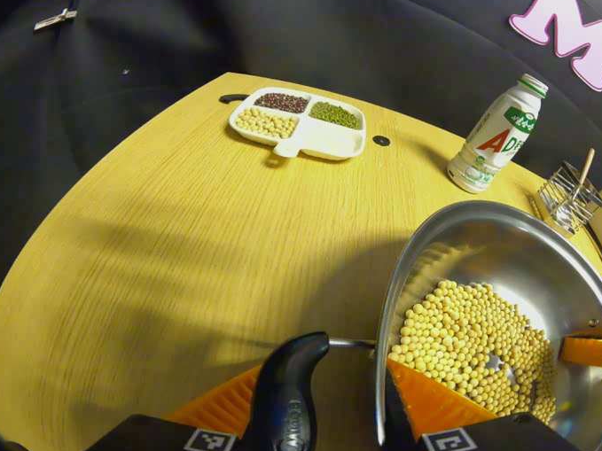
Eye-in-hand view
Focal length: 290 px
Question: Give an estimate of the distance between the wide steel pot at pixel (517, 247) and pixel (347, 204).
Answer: 6.5 in.

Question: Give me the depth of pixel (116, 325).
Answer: 5.3 in.

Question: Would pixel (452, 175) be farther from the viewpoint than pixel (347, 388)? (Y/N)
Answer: Y.

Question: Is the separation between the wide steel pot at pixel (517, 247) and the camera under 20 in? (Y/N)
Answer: Y.

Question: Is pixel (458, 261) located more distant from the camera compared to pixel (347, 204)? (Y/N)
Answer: N.

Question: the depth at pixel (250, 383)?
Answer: 4.1 in.

